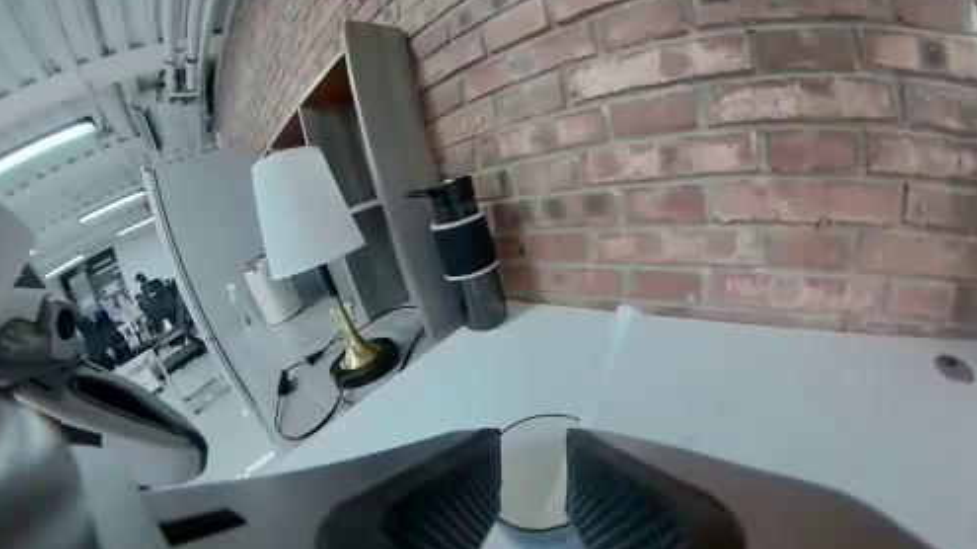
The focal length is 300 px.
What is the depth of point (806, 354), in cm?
28.2
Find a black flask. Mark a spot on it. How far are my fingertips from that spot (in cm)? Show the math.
Where the fingertips would meet: pixel (511, 430), depth ≈ 10.7 cm
Black flask: pixel (466, 253), depth ≈ 44.3 cm
Forward = object depth - fingertip depth = 44.3 - 10.7 = 33.6 cm
Right of the fingertips ≈ -8.8 cm
Down from the fingertips ≈ -10.6 cm
Total distance = √(forward² + right² + down²) = √(33.6² + (-8.8)² + (-10.6)²) = 36.3 cm
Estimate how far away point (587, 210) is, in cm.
42.8
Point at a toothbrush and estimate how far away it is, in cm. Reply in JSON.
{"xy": [612, 346], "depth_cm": 39.4}
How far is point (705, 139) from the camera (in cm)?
30.3
